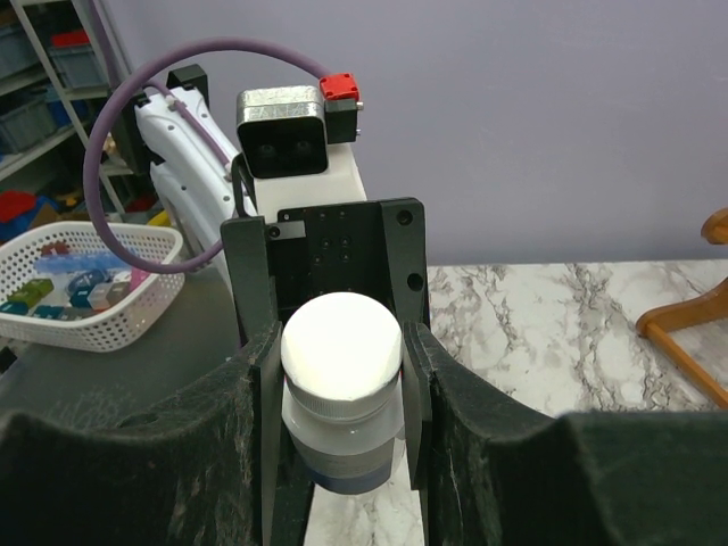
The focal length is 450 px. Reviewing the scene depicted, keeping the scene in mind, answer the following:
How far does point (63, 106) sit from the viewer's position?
209.6 cm

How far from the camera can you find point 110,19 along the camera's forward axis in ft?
1.928

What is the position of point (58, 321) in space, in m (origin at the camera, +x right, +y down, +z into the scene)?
(-0.425, 0.064, 0.612)

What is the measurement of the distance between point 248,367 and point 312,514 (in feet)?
1.349

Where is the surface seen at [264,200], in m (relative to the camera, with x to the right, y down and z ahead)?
(-0.054, -0.039, 0.236)

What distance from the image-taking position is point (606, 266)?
0.686 metres

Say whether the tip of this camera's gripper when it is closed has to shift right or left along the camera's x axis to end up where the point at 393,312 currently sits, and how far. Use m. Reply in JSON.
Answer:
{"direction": "right", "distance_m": 0.020}

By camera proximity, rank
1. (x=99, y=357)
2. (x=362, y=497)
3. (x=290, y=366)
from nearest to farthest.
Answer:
(x=290, y=366)
(x=362, y=497)
(x=99, y=357)

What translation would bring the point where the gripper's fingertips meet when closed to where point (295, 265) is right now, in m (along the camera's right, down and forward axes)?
(-0.031, -0.023, 0.092)

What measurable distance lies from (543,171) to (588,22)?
0.197 meters

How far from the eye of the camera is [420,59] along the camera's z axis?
0.584 meters

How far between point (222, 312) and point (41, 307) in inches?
10.98

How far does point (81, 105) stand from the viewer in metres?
2.170

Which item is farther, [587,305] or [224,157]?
[587,305]

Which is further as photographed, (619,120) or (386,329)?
(619,120)

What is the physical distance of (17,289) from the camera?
75.9cm

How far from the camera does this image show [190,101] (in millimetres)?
425

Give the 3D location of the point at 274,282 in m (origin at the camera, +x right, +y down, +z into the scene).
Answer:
(-0.049, 0.004, 0.239)

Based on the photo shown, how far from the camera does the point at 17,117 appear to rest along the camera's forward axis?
1.948 meters

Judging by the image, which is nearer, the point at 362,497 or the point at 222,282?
the point at 362,497

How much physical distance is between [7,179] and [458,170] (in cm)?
250.3

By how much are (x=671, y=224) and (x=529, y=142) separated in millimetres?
271

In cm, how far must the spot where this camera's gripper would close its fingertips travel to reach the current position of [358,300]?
1.1

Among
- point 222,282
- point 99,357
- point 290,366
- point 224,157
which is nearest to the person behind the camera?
point 290,366

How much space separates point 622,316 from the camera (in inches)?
23.71

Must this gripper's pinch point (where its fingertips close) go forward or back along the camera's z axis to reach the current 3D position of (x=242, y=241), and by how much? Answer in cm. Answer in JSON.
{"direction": "forward", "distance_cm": 6.6}

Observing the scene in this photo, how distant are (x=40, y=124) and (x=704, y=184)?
2514 millimetres
